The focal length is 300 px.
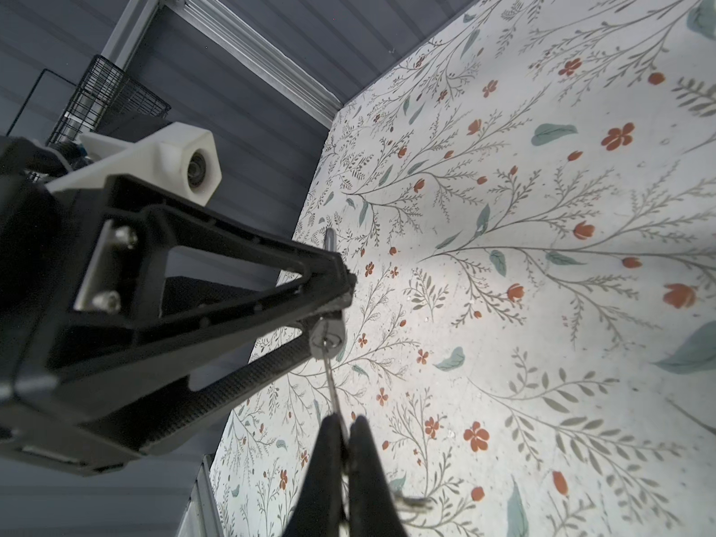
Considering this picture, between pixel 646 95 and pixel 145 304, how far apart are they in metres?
0.282

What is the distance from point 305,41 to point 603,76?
516 millimetres

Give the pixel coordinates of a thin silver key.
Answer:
[329,381]

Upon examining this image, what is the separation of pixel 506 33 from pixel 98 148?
14.40 inches

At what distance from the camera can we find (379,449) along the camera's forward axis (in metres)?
0.259

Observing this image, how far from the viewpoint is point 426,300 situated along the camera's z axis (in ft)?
0.900

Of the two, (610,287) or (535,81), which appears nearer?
(610,287)

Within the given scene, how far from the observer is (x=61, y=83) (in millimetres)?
438

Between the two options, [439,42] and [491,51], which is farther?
[439,42]

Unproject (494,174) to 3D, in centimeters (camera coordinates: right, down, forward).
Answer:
(11.6, -7.6, 26.1)

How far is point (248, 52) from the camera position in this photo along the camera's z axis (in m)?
0.578

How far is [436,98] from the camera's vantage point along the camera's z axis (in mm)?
367

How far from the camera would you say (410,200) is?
1.119 feet

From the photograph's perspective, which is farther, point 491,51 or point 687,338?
point 491,51

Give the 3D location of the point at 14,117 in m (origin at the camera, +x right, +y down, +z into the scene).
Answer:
(-0.499, -0.205, 0.412)

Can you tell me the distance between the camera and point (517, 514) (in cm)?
17.1

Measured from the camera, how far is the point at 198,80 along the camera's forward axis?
0.547 m

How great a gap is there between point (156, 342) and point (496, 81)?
0.345m
